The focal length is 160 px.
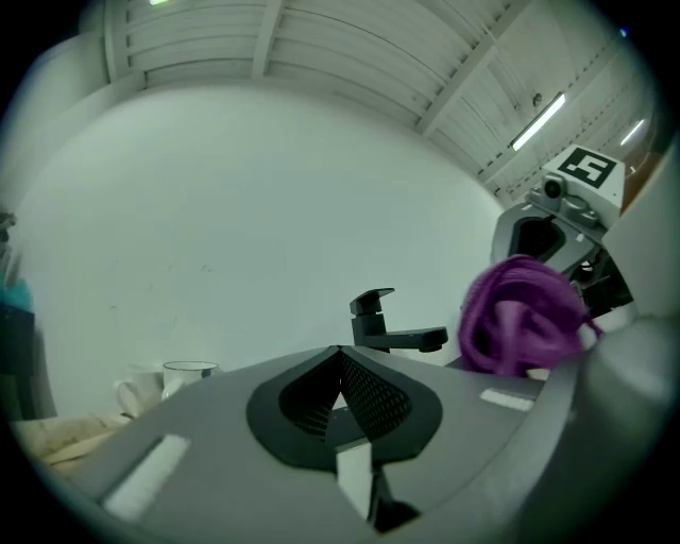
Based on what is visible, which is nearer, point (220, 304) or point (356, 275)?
point (220, 304)

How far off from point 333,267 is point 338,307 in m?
0.08

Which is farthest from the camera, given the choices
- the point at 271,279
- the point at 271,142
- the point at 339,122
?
the point at 339,122

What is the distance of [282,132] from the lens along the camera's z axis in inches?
18.80

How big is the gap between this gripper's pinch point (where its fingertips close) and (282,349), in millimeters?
183

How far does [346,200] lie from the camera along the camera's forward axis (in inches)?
16.87

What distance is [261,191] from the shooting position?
1.123 feet

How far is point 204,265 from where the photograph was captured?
0.786 feet

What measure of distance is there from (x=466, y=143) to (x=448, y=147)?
23.68 inches

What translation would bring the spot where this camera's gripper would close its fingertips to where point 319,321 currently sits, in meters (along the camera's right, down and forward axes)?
(-0.046, 0.040, 0.169)

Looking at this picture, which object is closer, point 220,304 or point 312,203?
point 220,304

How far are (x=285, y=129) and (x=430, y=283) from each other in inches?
30.17

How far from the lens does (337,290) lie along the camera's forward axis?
0.31m

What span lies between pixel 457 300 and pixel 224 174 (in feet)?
2.50

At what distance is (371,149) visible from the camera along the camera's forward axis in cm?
64.7

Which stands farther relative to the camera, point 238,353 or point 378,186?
point 378,186

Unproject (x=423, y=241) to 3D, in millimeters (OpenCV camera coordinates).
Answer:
(269, -91, 485)

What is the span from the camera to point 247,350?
8.59 inches

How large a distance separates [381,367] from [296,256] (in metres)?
0.27

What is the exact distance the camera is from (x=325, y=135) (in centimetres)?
56.5

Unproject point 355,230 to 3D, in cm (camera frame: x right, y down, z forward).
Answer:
(3.7, -9.9, 39.4)

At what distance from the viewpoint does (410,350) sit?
1.032 ft

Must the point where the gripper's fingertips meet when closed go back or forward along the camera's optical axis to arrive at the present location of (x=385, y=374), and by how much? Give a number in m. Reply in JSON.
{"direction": "back", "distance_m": 0.043}

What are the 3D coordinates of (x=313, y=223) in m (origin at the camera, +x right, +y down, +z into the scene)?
(-0.061, -0.106, 0.358)

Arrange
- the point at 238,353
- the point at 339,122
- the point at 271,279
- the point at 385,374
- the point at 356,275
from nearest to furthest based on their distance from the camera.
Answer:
the point at 385,374 → the point at 238,353 → the point at 271,279 → the point at 356,275 → the point at 339,122

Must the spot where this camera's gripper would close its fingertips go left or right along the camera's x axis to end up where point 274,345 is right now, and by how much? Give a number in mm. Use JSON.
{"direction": "left", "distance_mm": 116}

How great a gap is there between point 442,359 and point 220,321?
1.605ft
